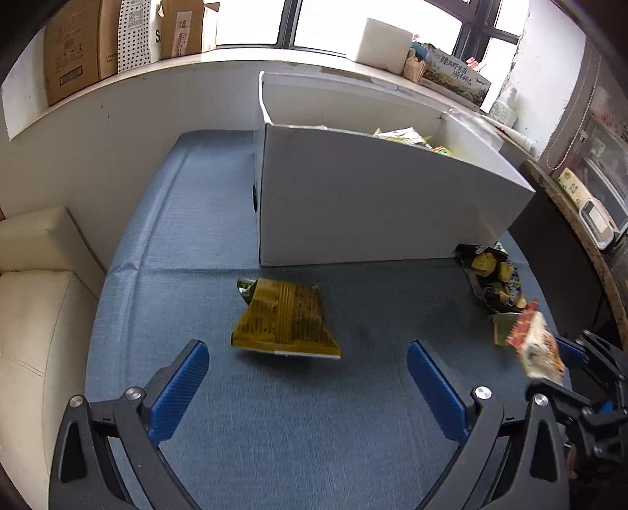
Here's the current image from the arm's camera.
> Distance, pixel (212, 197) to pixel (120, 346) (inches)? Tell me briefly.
Roughly 6.9 inches in a straight line.
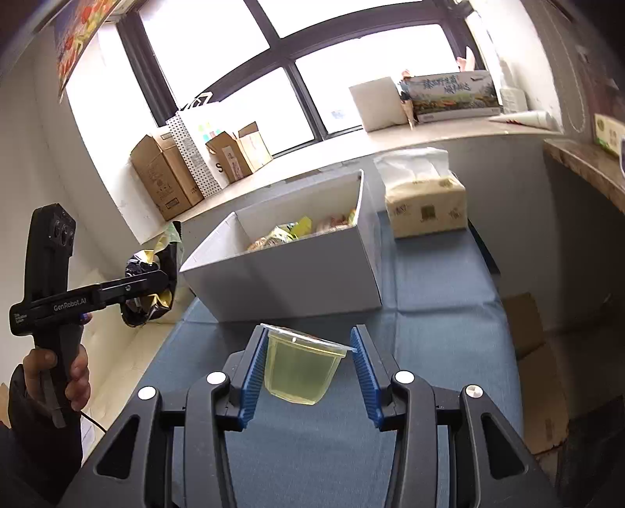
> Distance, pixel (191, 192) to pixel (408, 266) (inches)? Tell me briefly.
Roughly 35.5 inches in a straight line.
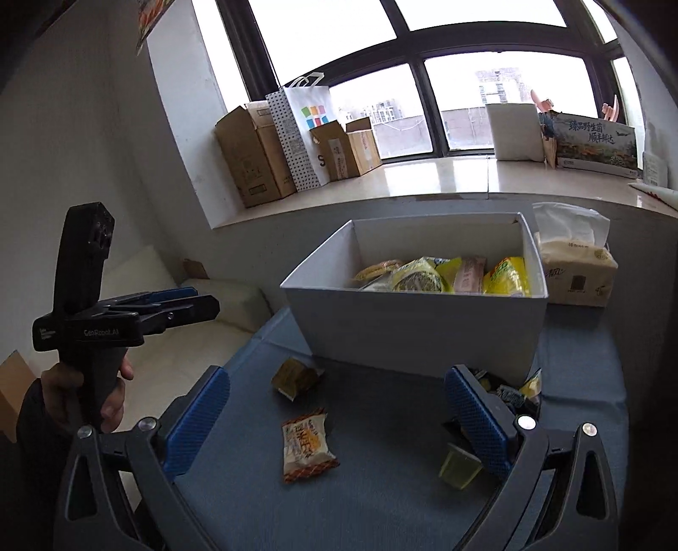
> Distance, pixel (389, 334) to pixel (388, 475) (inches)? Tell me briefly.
Roughly 5.8 inches in a straight line.
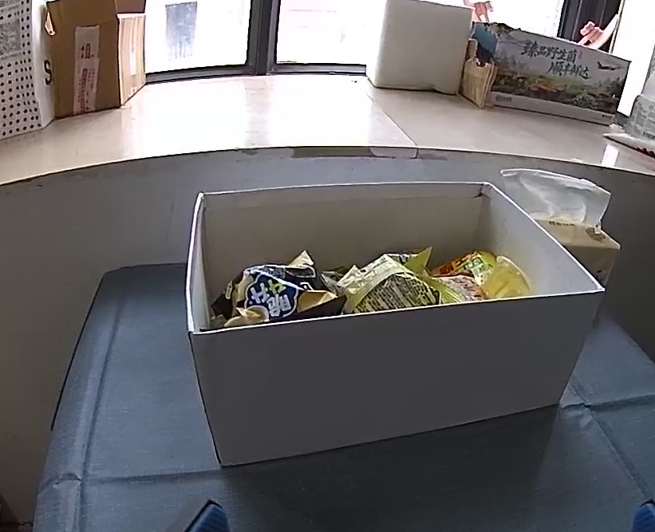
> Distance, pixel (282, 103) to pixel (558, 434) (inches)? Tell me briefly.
Roughly 23.6 inches in a straight line.
